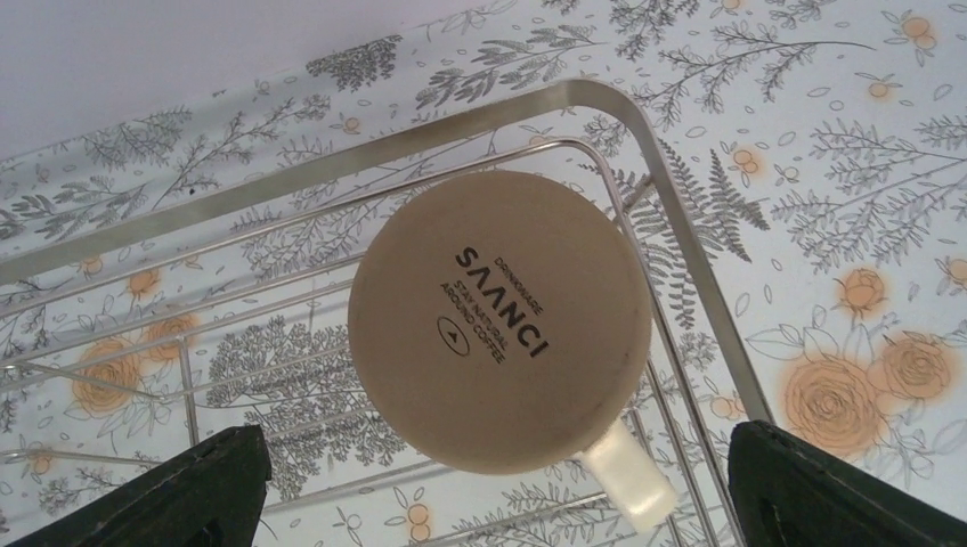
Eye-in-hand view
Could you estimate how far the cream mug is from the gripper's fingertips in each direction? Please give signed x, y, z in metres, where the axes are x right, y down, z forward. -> (0.003, -0.027, 0.045)
